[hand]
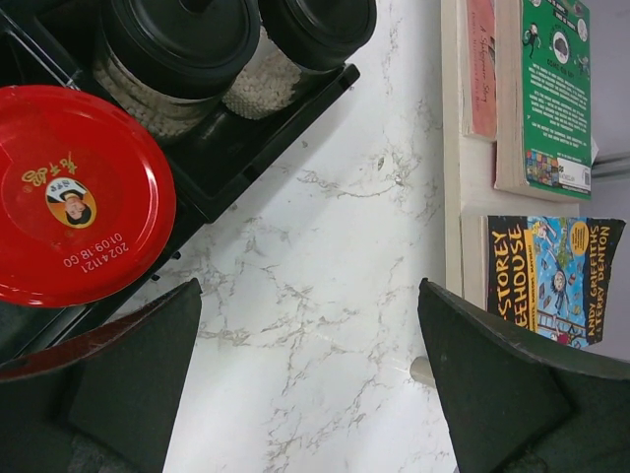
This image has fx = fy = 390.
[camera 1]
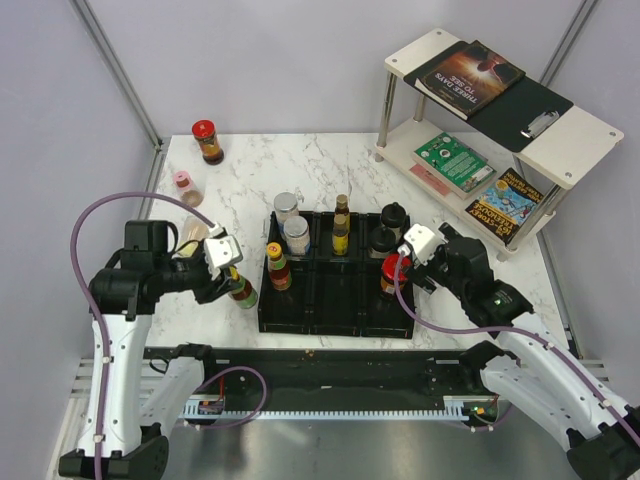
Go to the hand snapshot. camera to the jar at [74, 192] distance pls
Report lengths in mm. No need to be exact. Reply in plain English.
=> Roughly 114 mm from the viewpoint.
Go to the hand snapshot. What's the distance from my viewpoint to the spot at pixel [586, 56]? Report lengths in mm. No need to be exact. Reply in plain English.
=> The depth is 380 mm.
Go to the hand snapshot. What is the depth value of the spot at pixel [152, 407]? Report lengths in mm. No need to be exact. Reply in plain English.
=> Close to 105 mm.
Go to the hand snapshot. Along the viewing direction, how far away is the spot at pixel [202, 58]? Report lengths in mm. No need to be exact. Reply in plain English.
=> Approximately 157 mm.
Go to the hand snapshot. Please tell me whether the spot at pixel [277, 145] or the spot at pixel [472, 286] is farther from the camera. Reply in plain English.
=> the spot at pixel [472, 286]
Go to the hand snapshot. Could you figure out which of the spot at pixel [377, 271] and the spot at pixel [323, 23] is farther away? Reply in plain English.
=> The spot at pixel [377, 271] sits farther back.
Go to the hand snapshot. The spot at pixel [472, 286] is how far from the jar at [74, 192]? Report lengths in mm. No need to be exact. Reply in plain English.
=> The distance is about 277 mm.
